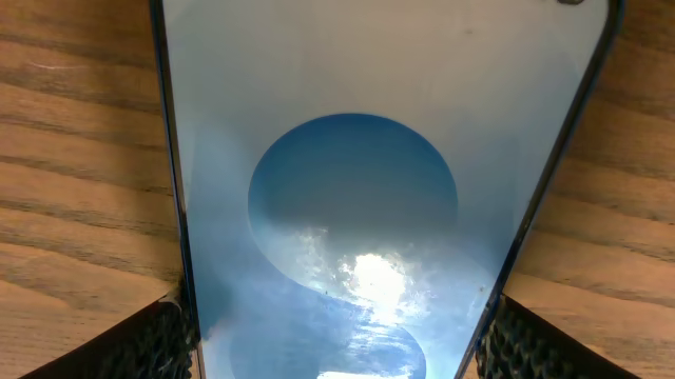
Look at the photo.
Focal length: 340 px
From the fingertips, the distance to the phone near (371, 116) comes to 5.6 centimeters.
